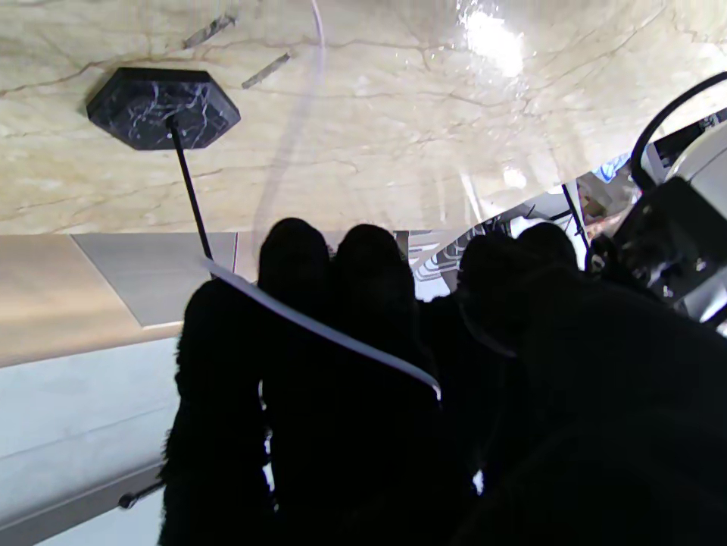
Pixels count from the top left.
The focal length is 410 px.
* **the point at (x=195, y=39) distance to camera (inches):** 10.7
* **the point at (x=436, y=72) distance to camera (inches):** 14.5
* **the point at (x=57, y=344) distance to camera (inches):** 19.1
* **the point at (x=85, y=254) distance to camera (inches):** 20.6
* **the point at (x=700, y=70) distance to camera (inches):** 19.8
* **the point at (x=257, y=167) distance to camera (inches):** 17.9
